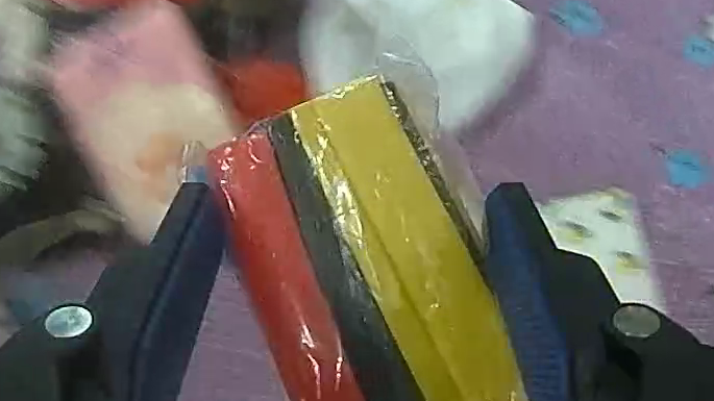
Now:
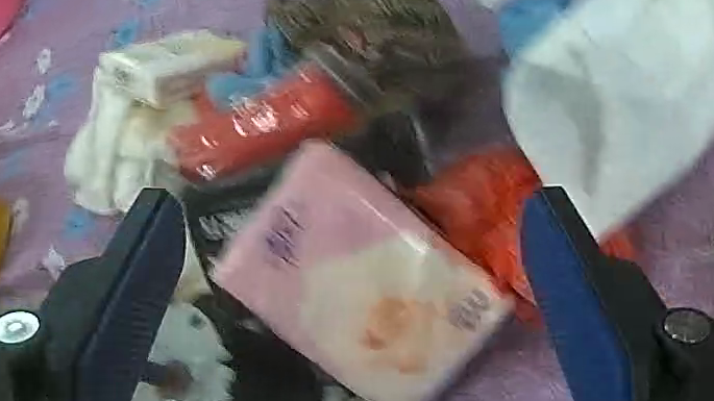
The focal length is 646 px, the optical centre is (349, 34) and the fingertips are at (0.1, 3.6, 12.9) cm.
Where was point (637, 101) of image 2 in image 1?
[402, 58]
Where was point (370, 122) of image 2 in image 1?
[207, 8]
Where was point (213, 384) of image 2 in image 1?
[8, 153]
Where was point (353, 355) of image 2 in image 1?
[125, 172]
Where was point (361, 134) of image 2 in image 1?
[197, 13]
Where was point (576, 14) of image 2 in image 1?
out of view
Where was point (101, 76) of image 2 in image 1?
out of view
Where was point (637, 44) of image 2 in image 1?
[424, 24]
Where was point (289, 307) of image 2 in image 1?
[94, 117]
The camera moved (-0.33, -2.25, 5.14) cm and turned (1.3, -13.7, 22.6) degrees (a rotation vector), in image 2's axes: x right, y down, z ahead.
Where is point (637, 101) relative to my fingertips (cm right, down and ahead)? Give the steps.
In image 1: (402, 58)
Lens distortion: noticeable, but triangulation still works here
Without the rotation = (402, 58) rotated by (-1.3, 13.7, -22.6) degrees = (568, 19)
Shift in y = 19 - 101 = -82 px
Pixels from centre = 19 - 34 = -15 px
Depth = (focal length * move down - pixels from centre * move ahead) / shift = (646 * (-2.25) - (-15) * 5.14) / (-82) = (-1453.5 - (-77.1)) / (-82) = -1376.4 / (-82) = 16.8 cm
Right of the camera: about 8.0 cm
Down from the camera: about 1.9 cm
Offset = (right, down, depth) - fingertips = (8.0, 1.9, 16.8) - (0.1, 3.6, 12.9) = (7.9, -1.7, 3.9) cm
Between the fingers? no
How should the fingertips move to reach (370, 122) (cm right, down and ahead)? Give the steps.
In image 1: (207, 8)
Lens distortion: small
Without the rotation = (207, 8) rotated by (-1.3, 13.7, -22.6) degrees = (364, 48)
Shift in y = 48 - 122 = -74 px
Pixels from centre = 48 - 34 = 14 px
Depth = (focal length * move down - pixels from centre * move ahead) / shift = (646 * (-2.25) - 14 * 5.14) / (-74) = (-1453.5 - 71.96) / (-74) = -1525.46 / (-74) = 20.6 cm
Right of the camera = (x - centre x) * depth / focal length = (370 - 349) * 20.6 / 646 = 0.7 cm
Down from the camera = (y - centre y) * depth / focal length = (122 - 34) * 20.6 / 646 = 2.8 cm
Offset = (right, down, depth) - fingertips = (0.7, 2.8, 20.6) - (0.1, 3.6, 12.9) = (0.6, -0.8, 7.7) cm
Between the fingers? no
